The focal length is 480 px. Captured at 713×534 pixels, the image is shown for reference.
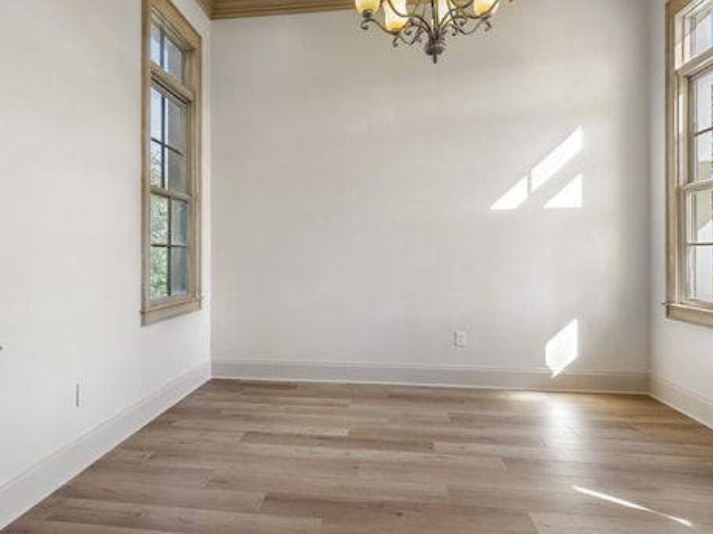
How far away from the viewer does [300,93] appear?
4.05m

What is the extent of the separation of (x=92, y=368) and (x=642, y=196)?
13.3ft

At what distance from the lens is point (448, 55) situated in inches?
155

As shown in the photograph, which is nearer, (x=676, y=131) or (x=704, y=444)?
(x=704, y=444)

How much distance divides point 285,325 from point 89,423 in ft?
6.23

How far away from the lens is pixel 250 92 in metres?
4.09

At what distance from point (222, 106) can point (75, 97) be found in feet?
6.33

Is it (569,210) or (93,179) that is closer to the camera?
(93,179)

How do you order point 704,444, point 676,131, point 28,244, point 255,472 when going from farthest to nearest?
point 676,131 > point 704,444 > point 255,472 > point 28,244

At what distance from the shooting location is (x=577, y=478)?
8.12 feet

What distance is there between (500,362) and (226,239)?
2543 mm

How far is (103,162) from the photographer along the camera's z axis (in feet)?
8.32

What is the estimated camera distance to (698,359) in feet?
11.1

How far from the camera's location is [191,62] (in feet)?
12.4

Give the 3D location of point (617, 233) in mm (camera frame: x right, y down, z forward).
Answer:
(2045, -271, 3920)

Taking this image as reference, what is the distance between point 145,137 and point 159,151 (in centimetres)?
40

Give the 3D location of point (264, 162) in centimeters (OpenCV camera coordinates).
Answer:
(-81, -92, 411)

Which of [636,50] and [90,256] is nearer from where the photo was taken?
[90,256]

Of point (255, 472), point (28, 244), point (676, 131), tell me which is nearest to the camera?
point (28, 244)

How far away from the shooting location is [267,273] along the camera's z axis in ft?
13.6

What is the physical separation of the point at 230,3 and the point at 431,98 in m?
1.94

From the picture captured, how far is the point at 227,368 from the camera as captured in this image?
4.19 meters

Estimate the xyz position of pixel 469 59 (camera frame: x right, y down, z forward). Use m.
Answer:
(0.92, -1.71, 3.93)
